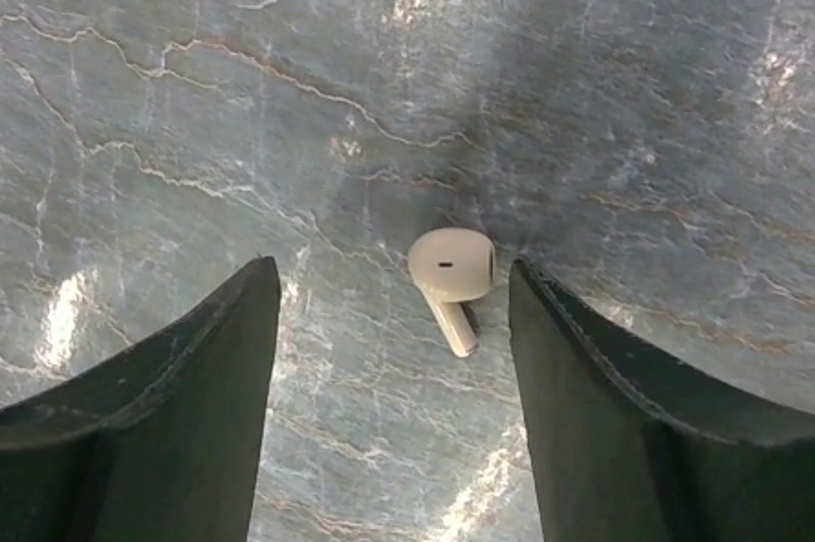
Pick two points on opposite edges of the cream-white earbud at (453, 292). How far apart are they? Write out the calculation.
True span ≈ 1.4 cm
Edges: (422, 292), (488, 292)
Apparent span = 488 − 422 = 66 px
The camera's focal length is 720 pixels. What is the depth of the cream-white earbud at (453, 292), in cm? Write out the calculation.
Depth = focal length × true span / apparent span = 720 × 1.4 / 66 = 15.3 cm
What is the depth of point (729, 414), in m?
0.071
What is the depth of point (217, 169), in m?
0.168
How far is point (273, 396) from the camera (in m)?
0.188
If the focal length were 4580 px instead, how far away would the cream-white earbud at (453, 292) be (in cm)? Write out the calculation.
Depth = focal length × true span / apparent span = 4580 × 1.4 / 66 = 97.2 cm
